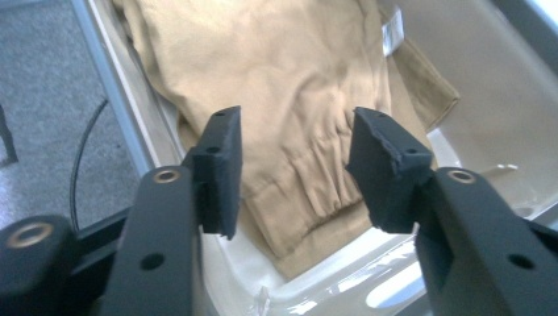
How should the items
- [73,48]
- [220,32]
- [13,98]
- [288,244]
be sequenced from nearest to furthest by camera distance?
[288,244]
[220,32]
[13,98]
[73,48]

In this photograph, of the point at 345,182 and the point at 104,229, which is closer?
the point at 104,229

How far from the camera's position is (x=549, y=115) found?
142 mm

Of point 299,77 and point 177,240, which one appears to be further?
point 299,77

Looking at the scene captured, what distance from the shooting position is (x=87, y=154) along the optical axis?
0.787 m

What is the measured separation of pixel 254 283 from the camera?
152mm

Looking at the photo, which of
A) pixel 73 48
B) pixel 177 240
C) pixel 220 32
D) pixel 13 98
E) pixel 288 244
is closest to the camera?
pixel 177 240

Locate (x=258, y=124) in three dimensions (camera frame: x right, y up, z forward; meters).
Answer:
(-0.009, 0.016, 0.141)

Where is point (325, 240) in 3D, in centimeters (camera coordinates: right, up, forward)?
(2.7, -4.6, 15.9)

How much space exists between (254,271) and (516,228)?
122mm

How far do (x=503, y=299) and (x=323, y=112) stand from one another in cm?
11.8

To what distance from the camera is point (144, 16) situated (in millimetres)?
160

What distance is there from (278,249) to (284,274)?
0.020 m

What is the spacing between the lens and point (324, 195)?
14.9cm

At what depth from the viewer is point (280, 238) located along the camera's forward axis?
0.142 m

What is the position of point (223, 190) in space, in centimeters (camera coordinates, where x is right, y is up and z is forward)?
(-1.6, -1.0, 8.3)

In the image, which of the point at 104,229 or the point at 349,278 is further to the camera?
the point at 349,278

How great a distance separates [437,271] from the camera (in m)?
0.072

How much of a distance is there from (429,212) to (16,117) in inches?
42.11

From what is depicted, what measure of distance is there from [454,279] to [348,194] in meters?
0.085

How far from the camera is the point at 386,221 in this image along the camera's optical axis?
0.288ft

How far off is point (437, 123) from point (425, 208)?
0.470 feet

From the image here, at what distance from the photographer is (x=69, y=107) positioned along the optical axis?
82.9 cm
